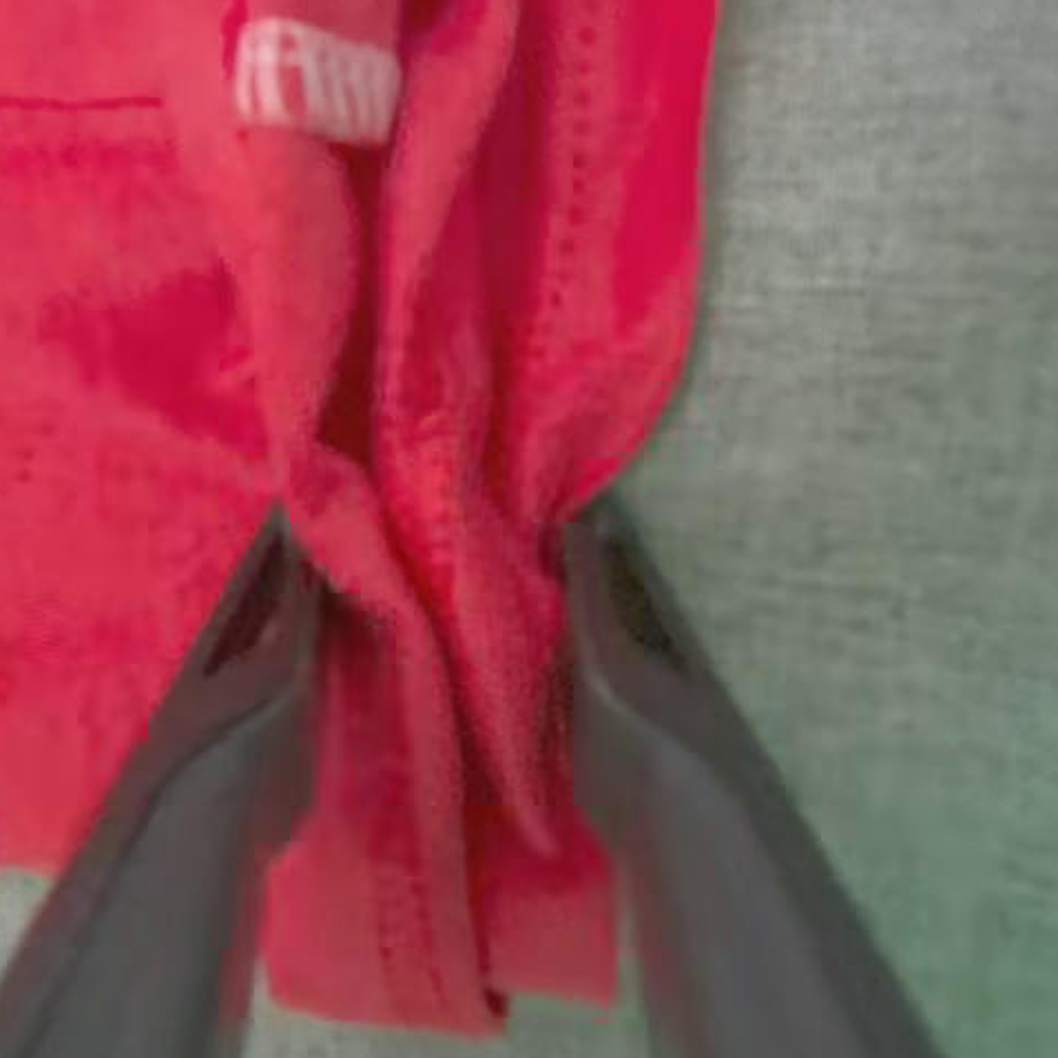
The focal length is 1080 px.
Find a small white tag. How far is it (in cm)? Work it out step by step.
Location: (317, 87)
Opposite edges: (235, 65), (396, 96)
Size in the image = √((396 − 235)² + (96 − 65)²) = 164 px
True size ≈ 1.3 cm
Depth = focal length × true size ÷ size in the image = 1080 × 1.3 ÷ 164 = 8.6 cm
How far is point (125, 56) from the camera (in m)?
0.10
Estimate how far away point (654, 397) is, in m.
0.09
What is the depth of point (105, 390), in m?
0.10
